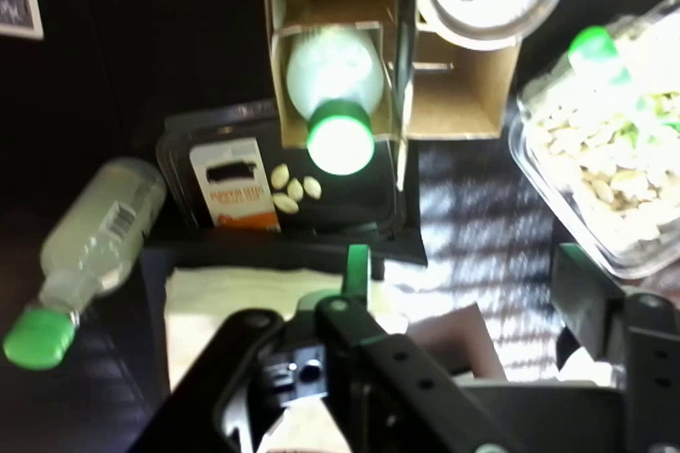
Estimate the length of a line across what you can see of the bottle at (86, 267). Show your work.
Real span ≈ 4.8 cm
Edge pixels: (47, 238), (115, 289)
Apparent span = √((115 - 47)² + (289 - 238)²) = 85 px
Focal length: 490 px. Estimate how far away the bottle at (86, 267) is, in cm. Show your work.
Distance from the camera = focal length · real span / apparent span = 490 · 4.8 / 85 = 27.7 cm
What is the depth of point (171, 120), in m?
0.34
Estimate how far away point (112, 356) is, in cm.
47.6
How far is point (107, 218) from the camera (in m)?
0.30
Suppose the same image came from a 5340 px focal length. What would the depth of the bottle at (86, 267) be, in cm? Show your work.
Distance from the camera = focal length · real span / apparent span = 5340 · 4.8 / 85 = 301.6 cm
